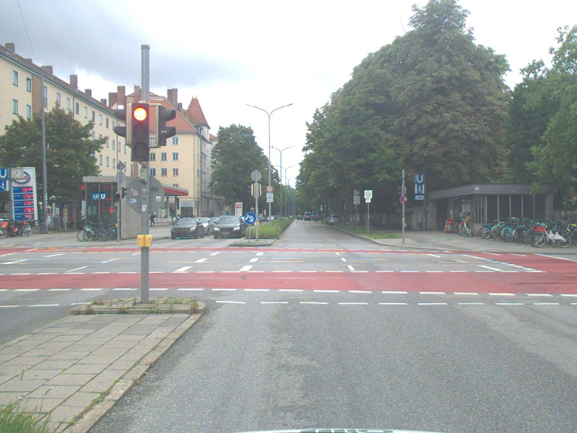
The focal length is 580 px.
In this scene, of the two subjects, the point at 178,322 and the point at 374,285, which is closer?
the point at 178,322

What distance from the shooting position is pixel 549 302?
10.2 m

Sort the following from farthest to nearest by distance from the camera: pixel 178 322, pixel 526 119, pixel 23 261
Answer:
pixel 526 119 > pixel 23 261 > pixel 178 322

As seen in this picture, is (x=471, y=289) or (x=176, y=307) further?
(x=471, y=289)

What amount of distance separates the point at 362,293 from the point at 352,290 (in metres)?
0.49

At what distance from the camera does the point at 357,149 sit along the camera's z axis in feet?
155

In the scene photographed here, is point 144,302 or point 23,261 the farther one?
point 23,261

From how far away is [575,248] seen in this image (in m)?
25.4

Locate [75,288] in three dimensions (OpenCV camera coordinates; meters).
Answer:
(-4.54, 1.46, 12.69)

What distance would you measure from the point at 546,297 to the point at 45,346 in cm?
853

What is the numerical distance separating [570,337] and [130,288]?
8513 millimetres

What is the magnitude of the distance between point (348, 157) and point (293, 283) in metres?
34.1

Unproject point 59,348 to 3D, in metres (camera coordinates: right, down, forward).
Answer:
(-2.52, 1.38, 6.55)

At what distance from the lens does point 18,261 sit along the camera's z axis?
20.2m

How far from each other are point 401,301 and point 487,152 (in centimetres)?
3935

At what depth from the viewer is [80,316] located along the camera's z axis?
8.71 m

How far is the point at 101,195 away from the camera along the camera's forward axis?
1467 inches

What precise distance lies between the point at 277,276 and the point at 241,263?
4069 mm

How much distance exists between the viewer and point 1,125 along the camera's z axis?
191 feet

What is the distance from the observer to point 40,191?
5257cm

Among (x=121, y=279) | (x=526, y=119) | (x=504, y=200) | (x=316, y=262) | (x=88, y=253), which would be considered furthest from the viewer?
(x=504, y=200)

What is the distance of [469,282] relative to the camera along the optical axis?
13203 mm

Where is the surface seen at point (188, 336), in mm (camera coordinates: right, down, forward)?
(-1243, 1417, 7303)
